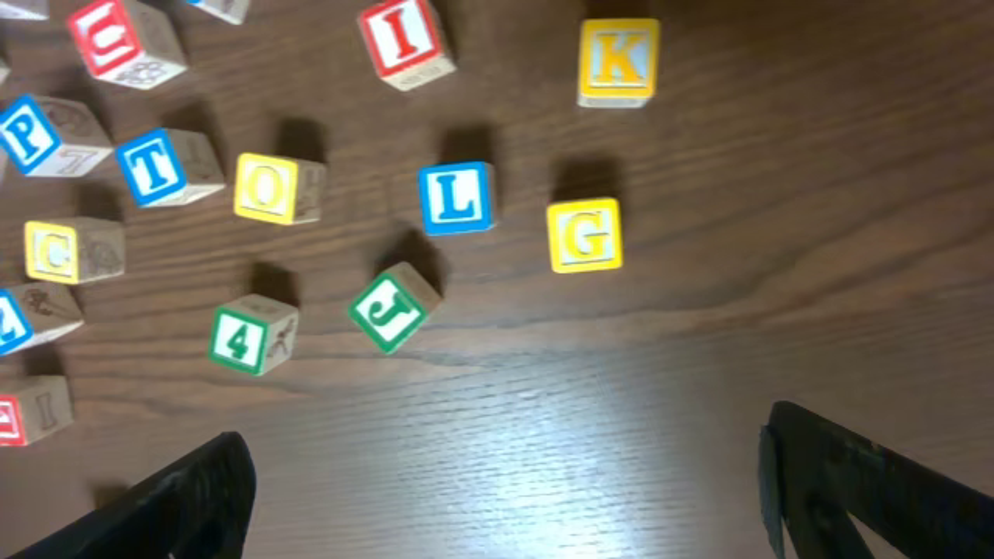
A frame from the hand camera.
Operator: If a tracker's offset is estimated x minus true x (rightward positive), and it put the estimate on the wooden cube at (73,247) when the truth was the yellow block at (584,222), is the offset negative or positive?
[1] negative [2] positive
Robot: 1
Operator: Should the operator aim the camera further left or right to push the wooden cube at (73,247) out of the frame sooner?
[1] left [2] right
Robot: 2
